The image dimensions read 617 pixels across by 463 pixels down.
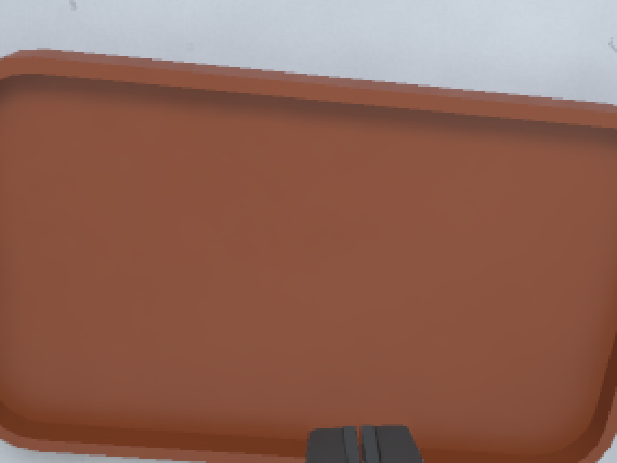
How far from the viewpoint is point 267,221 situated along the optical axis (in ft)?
0.77

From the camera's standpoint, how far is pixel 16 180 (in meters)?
0.23

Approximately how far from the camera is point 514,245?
240mm

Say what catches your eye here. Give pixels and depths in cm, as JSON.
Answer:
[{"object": "tray", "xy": [302, 262], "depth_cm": 23.9}]

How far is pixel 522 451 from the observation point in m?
0.26

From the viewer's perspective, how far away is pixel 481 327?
0.815 feet

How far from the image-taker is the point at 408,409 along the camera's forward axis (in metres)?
0.26

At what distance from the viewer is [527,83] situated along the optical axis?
0.23m

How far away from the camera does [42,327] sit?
0.24 meters
